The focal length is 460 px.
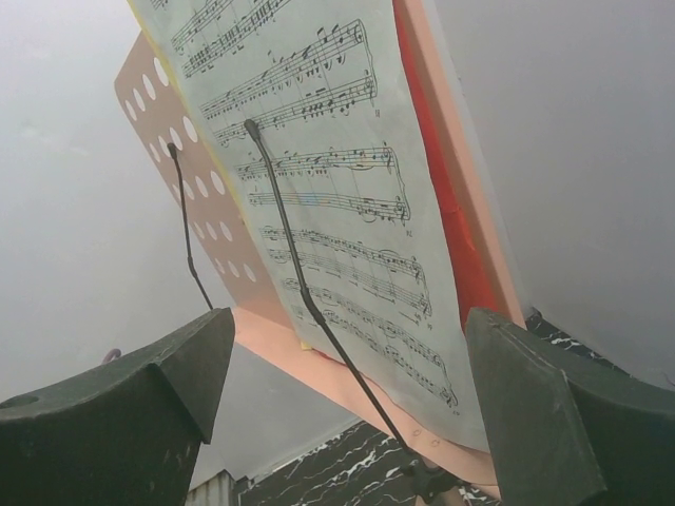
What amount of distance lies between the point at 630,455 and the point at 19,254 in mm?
858

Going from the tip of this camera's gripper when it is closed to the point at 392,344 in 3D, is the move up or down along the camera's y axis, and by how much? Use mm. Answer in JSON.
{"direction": "down", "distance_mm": 25}

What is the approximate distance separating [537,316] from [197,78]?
86.9 cm

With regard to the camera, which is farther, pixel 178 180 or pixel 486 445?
pixel 178 180

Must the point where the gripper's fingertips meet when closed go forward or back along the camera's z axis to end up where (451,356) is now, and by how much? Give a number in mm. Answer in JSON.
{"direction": "forward", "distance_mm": 29}

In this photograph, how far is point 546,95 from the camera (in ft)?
1.992

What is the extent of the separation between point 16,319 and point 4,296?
4.2cm

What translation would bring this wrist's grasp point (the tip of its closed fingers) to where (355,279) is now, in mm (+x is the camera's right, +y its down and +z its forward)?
(6, -7, 88)

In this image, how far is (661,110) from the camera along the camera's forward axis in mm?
461

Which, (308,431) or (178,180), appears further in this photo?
(308,431)

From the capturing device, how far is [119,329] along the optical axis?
2.619 ft

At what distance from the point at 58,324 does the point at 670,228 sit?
2.975 feet

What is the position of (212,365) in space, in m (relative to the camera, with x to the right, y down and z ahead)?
(-0.035, 0.031, 0.128)

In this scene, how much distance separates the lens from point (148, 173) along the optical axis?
736 millimetres

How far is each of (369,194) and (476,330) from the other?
7.6cm

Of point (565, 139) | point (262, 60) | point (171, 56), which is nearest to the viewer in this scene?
point (262, 60)

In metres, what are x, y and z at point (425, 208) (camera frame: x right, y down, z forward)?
(0.031, -0.015, 0.158)

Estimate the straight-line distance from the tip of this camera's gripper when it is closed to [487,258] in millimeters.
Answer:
56

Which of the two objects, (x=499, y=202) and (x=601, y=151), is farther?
(x=499, y=202)

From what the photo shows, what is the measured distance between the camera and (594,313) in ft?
2.479

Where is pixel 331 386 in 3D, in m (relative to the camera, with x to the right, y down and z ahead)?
(-0.004, 0.090, 0.309)

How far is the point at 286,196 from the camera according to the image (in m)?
0.263

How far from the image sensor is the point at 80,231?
738 millimetres

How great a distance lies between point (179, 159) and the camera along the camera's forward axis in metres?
0.393

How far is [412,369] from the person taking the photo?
0.219 metres

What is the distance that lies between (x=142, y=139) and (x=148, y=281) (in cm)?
39.2

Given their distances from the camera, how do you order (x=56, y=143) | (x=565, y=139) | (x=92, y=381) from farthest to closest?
(x=56, y=143), (x=565, y=139), (x=92, y=381)
